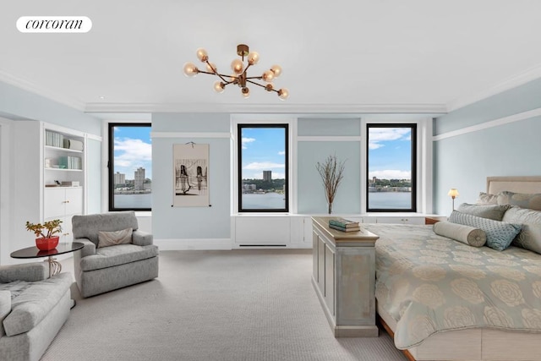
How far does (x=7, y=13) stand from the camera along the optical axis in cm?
225

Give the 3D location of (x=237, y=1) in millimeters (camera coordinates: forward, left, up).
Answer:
(2117, 260, 1393)

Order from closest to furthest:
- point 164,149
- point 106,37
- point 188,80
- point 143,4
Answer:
point 143,4 < point 106,37 < point 188,80 < point 164,149

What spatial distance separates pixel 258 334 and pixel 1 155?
14.6ft

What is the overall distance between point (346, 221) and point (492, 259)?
1138 millimetres

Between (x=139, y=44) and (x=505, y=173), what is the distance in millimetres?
4866

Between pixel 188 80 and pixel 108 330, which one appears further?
pixel 188 80

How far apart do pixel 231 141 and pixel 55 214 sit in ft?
10.2

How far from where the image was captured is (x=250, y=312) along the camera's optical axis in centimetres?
275

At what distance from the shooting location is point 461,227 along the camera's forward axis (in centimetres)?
263

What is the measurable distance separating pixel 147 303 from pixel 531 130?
198 inches

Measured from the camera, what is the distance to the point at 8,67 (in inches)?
131

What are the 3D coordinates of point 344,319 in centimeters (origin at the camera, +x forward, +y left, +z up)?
(231, -63, -118)

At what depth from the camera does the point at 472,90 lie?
13.8 feet

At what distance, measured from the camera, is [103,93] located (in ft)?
14.3

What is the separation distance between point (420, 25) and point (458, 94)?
258cm

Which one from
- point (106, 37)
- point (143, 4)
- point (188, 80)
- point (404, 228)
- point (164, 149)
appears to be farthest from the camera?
point (164, 149)

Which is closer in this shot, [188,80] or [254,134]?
[188,80]

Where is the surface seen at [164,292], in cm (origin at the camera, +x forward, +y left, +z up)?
(322, 125, -133)

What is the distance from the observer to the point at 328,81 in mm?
3836

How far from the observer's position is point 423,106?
16.4 ft

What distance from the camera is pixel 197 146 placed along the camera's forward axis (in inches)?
203

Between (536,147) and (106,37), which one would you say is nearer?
(106,37)
